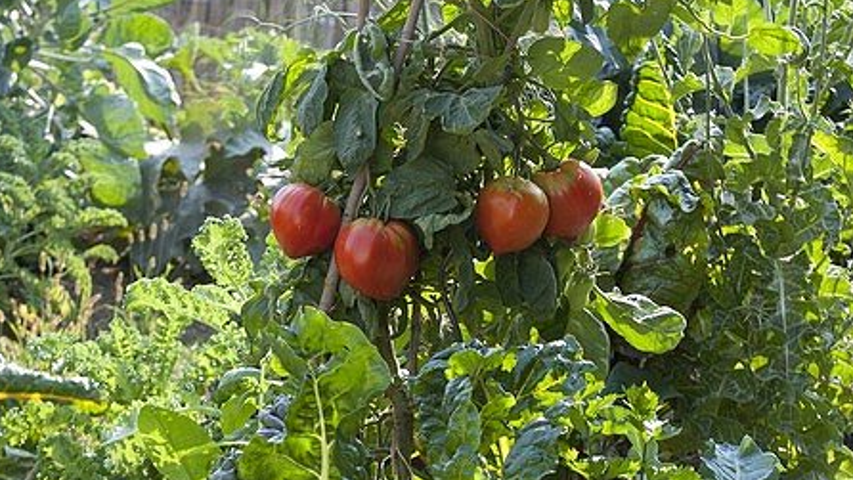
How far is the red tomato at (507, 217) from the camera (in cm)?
218.6
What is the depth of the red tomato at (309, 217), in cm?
224.6
